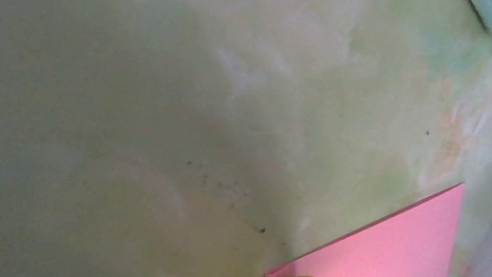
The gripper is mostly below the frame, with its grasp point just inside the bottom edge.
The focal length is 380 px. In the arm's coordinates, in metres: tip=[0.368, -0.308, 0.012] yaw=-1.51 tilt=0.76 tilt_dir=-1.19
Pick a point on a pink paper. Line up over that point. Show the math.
Pink paper: at (393, 261)
Spot straight below the gripper: (295, 272)
Error right in the picture ≈ 0.044 m
Error up in the picture ≈ -0.015 m (measured parallel to the ground, though from here the point appears above the landing spot)
Picture right, in the arm's axes = (cos(yaw), sin(yaw)) = (cos(-1.51), sin(-1.51)) = (0.061, -0.998)
Picture up, in the arm's axes = (-sin(yaw), cos(yaw)) = (0.998, 0.061)
Move = error right × picture right + error up × picture up = 0.044 × (0.061, -0.998) + (-0.015) × (0.998, 0.061) = (-0.012, -0.045) m
New position = tip + move = (0.368, -0.308) + (-0.012, -0.045) = (0.356, -0.353) m
Length of the move = √((-0.012)² + (-0.045)²) = 0.047 m
Lined up already (within 0.02 m)? 0.047 ≥ 0.02, so no
